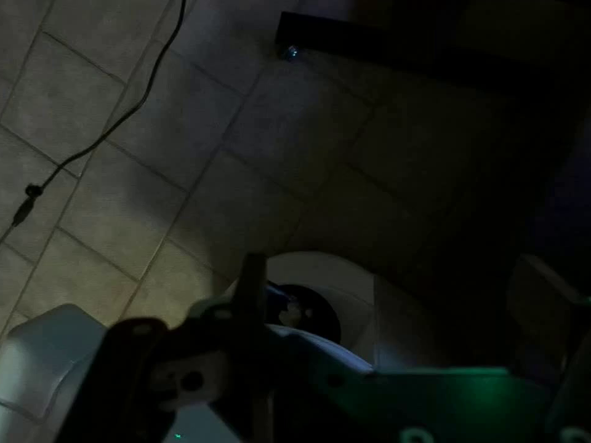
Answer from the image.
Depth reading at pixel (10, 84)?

1.34 meters

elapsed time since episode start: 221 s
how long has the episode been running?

It's been running for 221 s.

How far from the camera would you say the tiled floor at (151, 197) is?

1.31 meters

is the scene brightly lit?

No, it's quite dark, with most of the right side in shadow.

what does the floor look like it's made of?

It looks like ceramic or stone tiles with grout lines between them.

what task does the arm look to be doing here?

It's hard to tell in this light, but the gripper seems to be hovering over a white rounded object with a dark round area, maybe to reach for something there.

